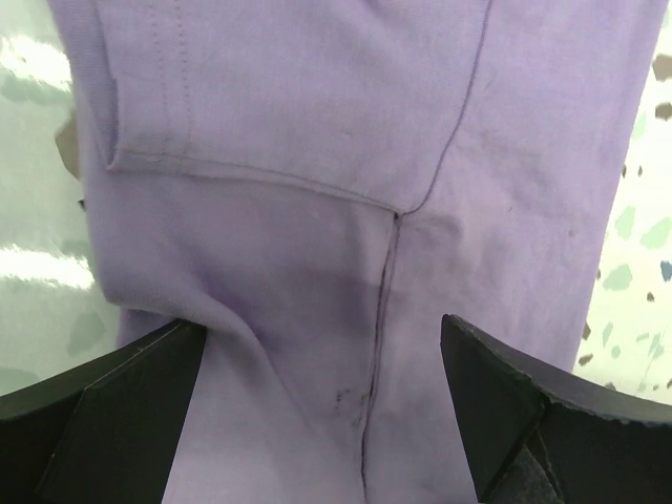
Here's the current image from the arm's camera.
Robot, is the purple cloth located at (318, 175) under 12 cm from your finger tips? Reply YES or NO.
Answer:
YES
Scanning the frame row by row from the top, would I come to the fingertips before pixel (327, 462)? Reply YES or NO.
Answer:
YES
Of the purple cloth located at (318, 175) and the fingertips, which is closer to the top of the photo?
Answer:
the purple cloth located at (318, 175)
